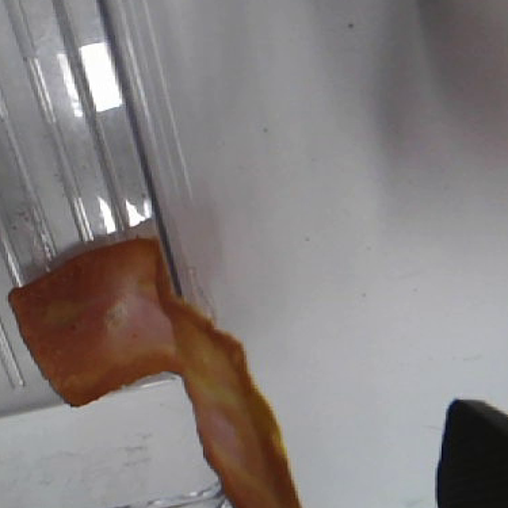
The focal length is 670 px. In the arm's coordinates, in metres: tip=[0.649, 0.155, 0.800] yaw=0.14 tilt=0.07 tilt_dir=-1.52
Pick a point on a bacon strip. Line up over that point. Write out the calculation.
Bacon strip: pixel (104, 323)
Going straight down, the gripper lands at: (177, 281)
Gap right in the image ≈ -0.020 m
Gap up in the image ≈ -0.011 m
Image right, in the arm's axes = (cos(yaw), sin(yaw)) = (cos(0.14), sin(0.14)) = (0.990, 0.140)
Image up, in the arm's axes = (-sin(yaw), cos(yaw)) = (-0.140, 0.990)
Move = gap right × image right + gap up × image up = -0.020 × (0.990, 0.140) + (-0.011) × (-0.140, 0.990) = (-0.018, -0.014) m
Goal = tip + move = (0.649, 0.155) + (-0.018, -0.014) = (0.631, 0.141) m
Distance to move = √((-0.018)² + (-0.014)²) = 0.023 m
Already lined up (within 0.02 m)? 0.023 ≥ 0.02, so no
